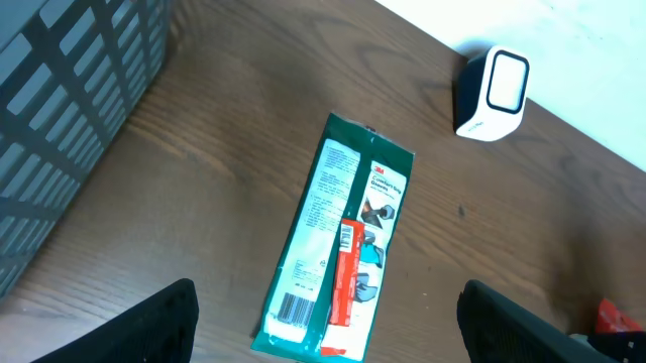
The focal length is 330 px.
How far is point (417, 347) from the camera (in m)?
0.426
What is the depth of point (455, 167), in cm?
50.7
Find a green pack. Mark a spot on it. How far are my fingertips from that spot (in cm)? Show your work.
Where the fingertips would meet: at (322, 298), depth ≈ 9.5 cm
Green pack: at (361, 166), depth ≈ 43.5 cm
Ahead = object depth − fingertip depth = 43.5 − 9.5 = 34.0 cm
Right of the fingertips ≈ 4.8 cm
Down from the fingertips ≈ -5.4 cm
Total distance = √(ahead² + right² + down²) = √(34.0² + 4.8² + (-5.4)²) = 34.8 cm
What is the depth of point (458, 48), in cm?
55.4
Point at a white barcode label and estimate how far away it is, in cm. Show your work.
Pixel: (297, 307)
Edge pixels: (280, 306), (310, 316)
Size in the image = √((310 − 280)² + (316 − 306)²) = 32 px
Real size ≈ 3.6 cm
Distance from the camera = focal length × real size ÷ size in the image = 330 × 3.6 ÷ 32 = 37.1 cm
